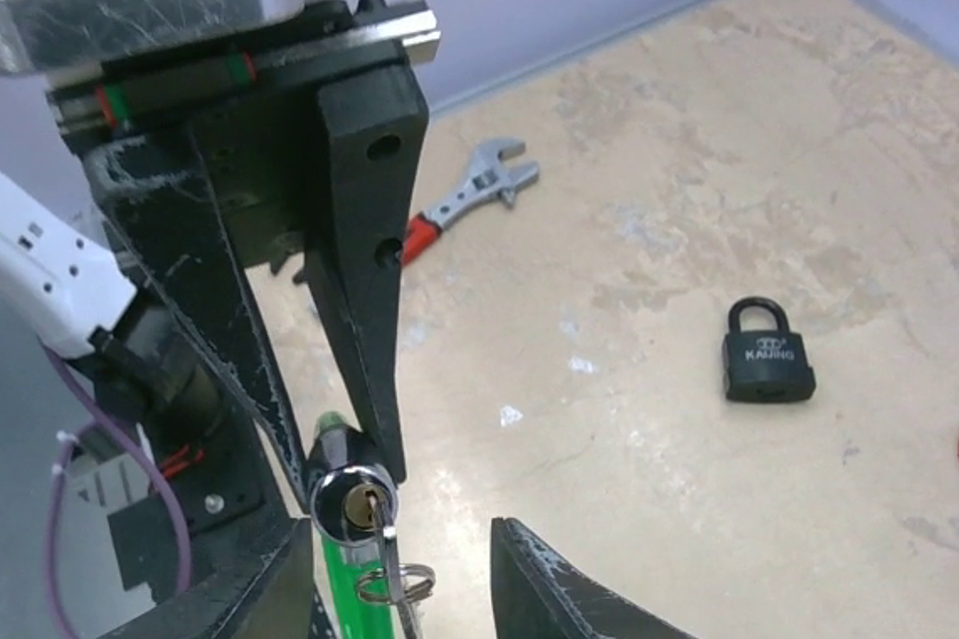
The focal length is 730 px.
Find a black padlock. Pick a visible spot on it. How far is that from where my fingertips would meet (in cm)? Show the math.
Where the fingertips would meet: pixel (397, 540), depth ≈ 14.8 cm
Black padlock: pixel (768, 365), depth ≈ 50.6 cm
Forward = object depth - fingertip depth = 50.6 - 14.8 = 35.8 cm
Right of the fingertips ≈ 25.3 cm
Down from the fingertips ≈ -5.7 cm
Total distance = √(forward² + right² + down²) = √(35.8² + 25.3² + (-5.7)²) = 44.2 cm
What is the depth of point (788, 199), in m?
0.61
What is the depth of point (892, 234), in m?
0.57
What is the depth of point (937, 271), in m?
0.55
